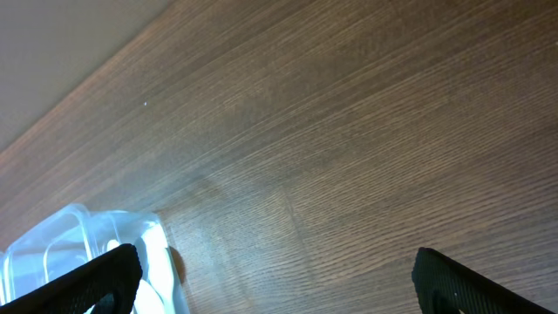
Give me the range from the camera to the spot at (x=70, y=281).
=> Approx. 0.066m
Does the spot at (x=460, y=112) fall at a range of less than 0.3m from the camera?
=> Yes
